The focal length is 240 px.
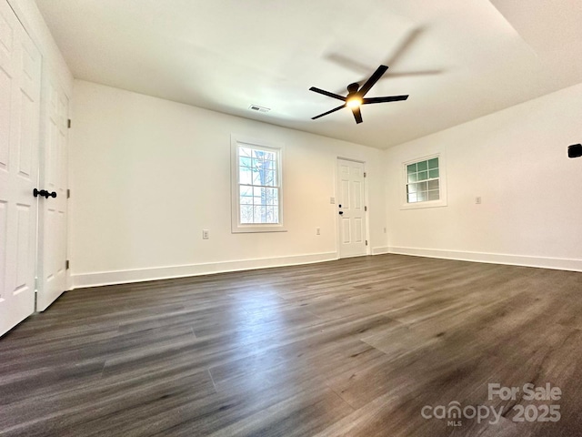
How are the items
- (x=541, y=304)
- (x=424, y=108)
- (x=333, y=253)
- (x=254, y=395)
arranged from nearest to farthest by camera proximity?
(x=254, y=395), (x=541, y=304), (x=424, y=108), (x=333, y=253)

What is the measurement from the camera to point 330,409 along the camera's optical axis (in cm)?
90

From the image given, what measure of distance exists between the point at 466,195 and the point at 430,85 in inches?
91.8

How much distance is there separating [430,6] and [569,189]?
132 inches

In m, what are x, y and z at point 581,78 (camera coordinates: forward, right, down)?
(3.07, 3.78, -1.81)

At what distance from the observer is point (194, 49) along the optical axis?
2.43 meters

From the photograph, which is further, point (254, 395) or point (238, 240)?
point (238, 240)

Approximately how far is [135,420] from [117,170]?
3.10 m

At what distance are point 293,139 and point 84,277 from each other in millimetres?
3747

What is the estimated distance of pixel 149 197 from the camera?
3242 millimetres

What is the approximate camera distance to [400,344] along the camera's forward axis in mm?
1381

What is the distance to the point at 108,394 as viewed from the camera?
99 centimetres

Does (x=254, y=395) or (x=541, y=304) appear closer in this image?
(x=254, y=395)

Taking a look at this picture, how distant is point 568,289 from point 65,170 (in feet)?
18.0

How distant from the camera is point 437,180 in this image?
16.1ft

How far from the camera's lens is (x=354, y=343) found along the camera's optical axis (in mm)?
1399

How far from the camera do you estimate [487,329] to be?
156 centimetres

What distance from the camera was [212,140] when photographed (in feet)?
12.2

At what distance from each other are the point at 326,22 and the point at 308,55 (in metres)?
0.45

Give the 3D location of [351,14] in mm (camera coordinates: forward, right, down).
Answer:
(2043, 522, -1763)

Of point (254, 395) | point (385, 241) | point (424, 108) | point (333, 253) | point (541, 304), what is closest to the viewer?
point (254, 395)

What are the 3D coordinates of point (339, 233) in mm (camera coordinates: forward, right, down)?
(5031, 1035, 319)

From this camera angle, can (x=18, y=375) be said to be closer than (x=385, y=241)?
Yes
